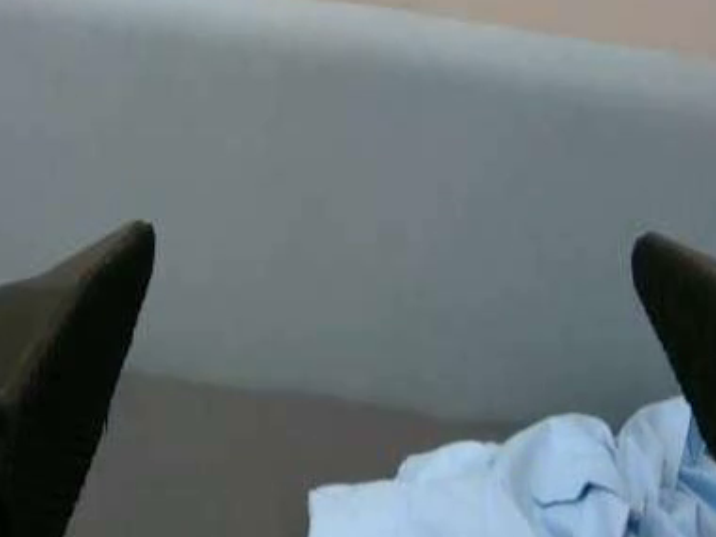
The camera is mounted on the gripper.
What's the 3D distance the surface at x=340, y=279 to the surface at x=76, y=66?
about 369 millimeters
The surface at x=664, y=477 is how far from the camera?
about 598 millimeters
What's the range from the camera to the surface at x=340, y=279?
about 775 millimeters
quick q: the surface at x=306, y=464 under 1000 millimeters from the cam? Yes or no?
yes
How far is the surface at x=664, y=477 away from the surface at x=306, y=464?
about 355 millimeters
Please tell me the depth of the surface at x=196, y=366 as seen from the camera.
about 803 millimeters
